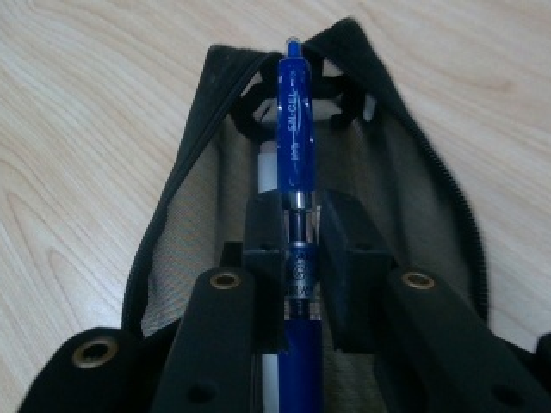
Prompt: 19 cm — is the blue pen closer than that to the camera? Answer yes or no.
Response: Yes

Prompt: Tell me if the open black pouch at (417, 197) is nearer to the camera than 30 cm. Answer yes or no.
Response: Yes

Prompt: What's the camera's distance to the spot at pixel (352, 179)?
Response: Roughly 18.4 cm

